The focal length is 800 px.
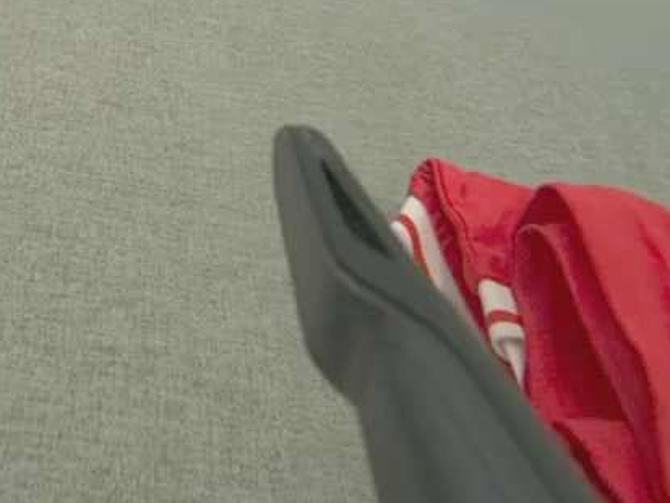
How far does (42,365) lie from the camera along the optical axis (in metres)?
0.20

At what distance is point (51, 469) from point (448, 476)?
0.454 ft

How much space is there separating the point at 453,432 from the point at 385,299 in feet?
0.05

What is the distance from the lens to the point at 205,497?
19.7 cm

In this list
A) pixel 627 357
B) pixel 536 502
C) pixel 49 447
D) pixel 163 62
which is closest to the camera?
pixel 536 502

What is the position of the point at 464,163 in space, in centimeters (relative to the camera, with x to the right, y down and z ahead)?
(4.7, -3.5, 32.3)

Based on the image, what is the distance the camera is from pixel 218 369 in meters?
0.22

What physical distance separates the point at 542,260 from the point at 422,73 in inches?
6.06

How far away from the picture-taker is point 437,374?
0.08m

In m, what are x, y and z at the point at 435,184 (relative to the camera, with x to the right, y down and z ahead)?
(0.030, -0.022, 0.267)

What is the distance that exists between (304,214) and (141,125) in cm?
19.5

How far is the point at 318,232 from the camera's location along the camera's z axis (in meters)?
0.09

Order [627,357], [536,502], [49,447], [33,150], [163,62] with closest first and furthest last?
[536,502], [49,447], [627,357], [33,150], [163,62]

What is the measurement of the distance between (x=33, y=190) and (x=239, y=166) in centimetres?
7.4

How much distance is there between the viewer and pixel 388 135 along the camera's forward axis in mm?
320

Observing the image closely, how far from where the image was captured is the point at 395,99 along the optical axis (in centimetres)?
34.2

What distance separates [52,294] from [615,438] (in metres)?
0.14

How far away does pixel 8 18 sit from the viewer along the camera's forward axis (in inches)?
11.66

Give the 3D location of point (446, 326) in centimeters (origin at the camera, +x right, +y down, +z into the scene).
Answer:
(1.0, 0.7, 8.2)

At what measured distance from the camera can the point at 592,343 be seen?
212 mm

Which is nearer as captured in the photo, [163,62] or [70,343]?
[70,343]

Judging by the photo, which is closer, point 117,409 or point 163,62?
point 117,409
